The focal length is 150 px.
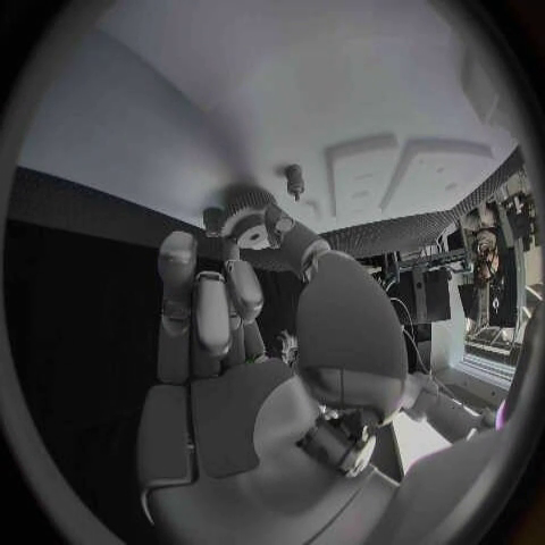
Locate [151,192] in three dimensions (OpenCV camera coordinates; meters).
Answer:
(-0.100, -0.055, 0.102)

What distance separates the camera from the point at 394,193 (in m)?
0.121

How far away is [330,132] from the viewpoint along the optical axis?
0.243ft

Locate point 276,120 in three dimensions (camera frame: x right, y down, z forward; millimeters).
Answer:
(5, -67, 69)

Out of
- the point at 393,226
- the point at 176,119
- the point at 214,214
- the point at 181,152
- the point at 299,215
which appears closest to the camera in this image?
the point at 176,119

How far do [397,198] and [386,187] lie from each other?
0.140 ft

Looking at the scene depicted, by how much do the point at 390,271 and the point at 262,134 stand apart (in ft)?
4.494

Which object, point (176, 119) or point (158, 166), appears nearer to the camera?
point (176, 119)

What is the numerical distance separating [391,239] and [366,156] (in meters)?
0.347

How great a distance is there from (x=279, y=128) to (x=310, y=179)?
5.5 cm

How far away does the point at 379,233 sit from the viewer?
27.5 cm

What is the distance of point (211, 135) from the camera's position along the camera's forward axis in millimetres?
72

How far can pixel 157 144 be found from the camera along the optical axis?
2.57 inches

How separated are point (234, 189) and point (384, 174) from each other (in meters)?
0.131

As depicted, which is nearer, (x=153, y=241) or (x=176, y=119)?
(x=176, y=119)

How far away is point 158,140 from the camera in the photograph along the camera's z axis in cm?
6.3

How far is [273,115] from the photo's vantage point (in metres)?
0.065

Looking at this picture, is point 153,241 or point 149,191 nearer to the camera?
point 149,191

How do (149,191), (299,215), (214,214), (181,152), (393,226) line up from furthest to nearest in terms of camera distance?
(393,226) > (299,215) > (214,214) > (149,191) > (181,152)

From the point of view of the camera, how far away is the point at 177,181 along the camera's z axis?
0.327 ft

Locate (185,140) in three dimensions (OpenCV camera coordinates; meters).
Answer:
(-0.049, -0.063, 0.070)

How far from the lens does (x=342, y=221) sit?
21.1 centimetres

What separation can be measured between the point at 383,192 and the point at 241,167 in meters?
0.142
